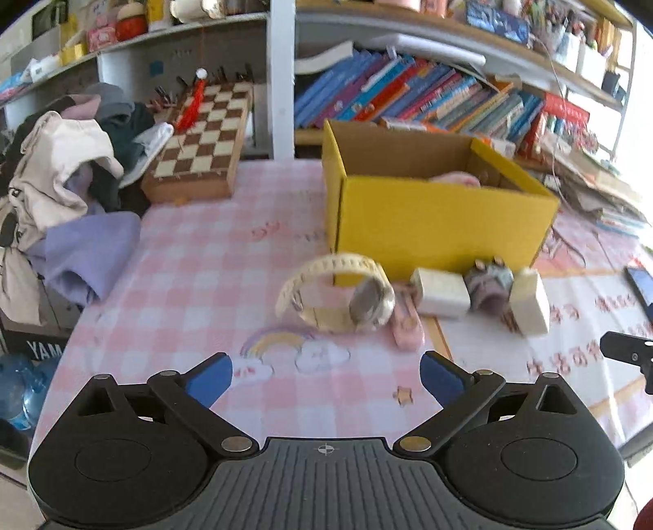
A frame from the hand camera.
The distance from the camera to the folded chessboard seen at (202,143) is 423 mm.
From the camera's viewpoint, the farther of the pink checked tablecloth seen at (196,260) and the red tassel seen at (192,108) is the red tassel.
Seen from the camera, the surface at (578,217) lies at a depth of 507 mm.
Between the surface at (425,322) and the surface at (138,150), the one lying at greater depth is the surface at (138,150).
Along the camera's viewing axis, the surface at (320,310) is 265 mm out.
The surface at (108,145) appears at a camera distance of 323 mm.
